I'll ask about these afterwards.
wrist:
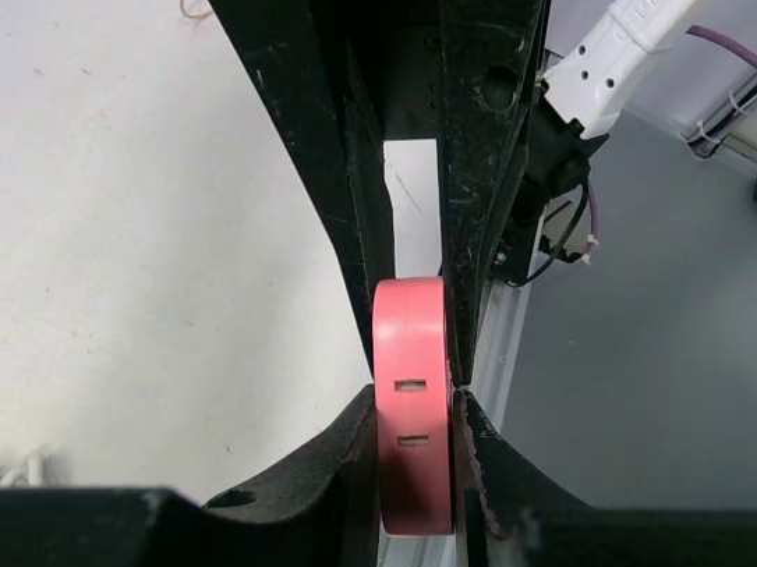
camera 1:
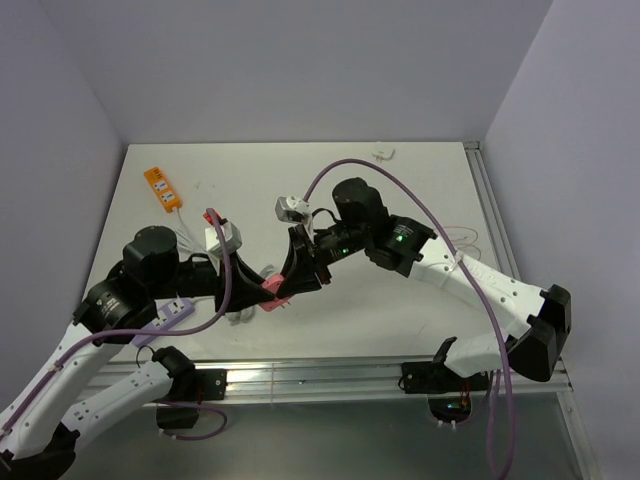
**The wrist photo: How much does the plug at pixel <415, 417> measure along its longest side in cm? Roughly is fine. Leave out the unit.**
6

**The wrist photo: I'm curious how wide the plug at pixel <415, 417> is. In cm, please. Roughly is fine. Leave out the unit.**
2

